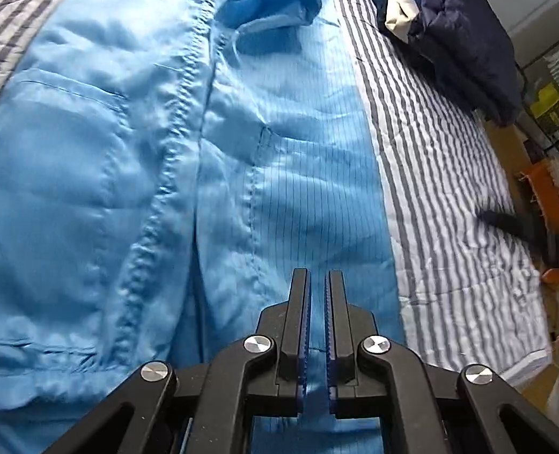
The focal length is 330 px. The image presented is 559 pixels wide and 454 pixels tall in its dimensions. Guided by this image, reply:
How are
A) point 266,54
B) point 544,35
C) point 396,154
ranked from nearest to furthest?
point 266,54, point 396,154, point 544,35

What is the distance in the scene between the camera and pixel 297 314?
0.346 ft

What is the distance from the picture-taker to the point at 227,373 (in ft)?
0.265

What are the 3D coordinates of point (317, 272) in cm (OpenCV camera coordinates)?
(2.5, 3.1, 22.2)

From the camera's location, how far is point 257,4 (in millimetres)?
285

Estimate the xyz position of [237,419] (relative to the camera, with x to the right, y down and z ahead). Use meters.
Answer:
(-0.010, 0.043, 0.066)

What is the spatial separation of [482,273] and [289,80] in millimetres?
311

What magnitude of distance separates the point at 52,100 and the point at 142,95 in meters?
0.064

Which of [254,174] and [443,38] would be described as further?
[443,38]

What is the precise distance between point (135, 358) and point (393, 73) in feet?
1.534

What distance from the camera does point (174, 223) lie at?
0.585 feet

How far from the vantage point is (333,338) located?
95 millimetres

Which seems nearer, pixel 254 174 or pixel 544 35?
pixel 254 174

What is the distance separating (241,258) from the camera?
0.635 feet

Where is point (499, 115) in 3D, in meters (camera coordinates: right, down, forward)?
(0.391, -0.197, 0.474)

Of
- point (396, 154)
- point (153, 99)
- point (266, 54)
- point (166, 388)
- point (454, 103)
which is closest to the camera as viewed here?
point (166, 388)

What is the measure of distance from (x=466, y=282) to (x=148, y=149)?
1.101ft

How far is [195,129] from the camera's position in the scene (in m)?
0.208

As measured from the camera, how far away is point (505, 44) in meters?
0.460

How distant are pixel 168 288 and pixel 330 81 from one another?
25.1 centimetres

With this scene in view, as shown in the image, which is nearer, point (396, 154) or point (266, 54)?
point (266, 54)

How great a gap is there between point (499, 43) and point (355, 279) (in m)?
0.550

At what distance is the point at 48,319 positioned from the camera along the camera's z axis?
0.127 meters
